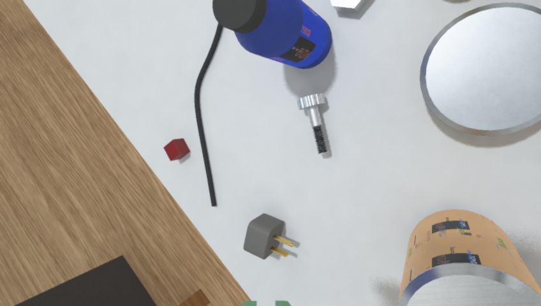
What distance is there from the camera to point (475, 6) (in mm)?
236

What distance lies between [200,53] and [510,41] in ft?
0.891

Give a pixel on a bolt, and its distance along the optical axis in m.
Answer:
(314, 117), 0.283 m

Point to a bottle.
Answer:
(277, 30)

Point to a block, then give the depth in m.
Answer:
(177, 149), 0.356 m

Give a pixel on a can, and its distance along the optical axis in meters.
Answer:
(464, 264), 0.164 meters

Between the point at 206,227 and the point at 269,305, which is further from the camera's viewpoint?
the point at 206,227

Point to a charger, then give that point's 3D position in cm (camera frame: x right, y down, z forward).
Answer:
(265,236), at (-0.4, 7.7, 29.7)

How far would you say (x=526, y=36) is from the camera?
0.649 ft

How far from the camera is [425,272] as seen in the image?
17.2cm

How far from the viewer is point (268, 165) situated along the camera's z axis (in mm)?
328

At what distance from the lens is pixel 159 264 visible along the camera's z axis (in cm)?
156.2

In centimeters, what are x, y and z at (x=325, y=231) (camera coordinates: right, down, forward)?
(5.2, 7.5, 30.9)

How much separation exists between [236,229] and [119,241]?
5.114 ft

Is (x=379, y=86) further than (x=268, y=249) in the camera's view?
No

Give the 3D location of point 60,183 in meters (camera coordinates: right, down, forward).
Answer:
(-1.198, 0.177, 1.842)

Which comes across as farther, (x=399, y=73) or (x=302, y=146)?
(x=302, y=146)

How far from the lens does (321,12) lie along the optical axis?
286 millimetres

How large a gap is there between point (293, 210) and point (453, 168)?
14.6 centimetres

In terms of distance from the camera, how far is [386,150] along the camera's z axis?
0.275 m

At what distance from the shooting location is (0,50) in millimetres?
1954

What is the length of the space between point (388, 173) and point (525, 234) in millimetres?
104
